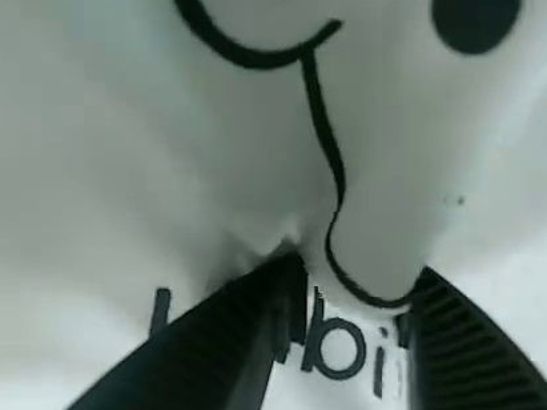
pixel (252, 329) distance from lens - 11.0 cm
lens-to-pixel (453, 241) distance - 12.0 cm
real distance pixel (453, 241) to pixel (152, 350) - 6.1 cm
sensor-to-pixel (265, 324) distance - 11.5 cm
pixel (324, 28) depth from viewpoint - 10.5 cm
